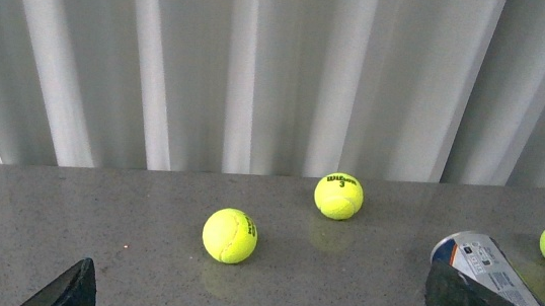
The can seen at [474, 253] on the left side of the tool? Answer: No.
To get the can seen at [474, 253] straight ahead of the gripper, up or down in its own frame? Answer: Down.
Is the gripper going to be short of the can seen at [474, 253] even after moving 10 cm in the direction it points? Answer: Yes.
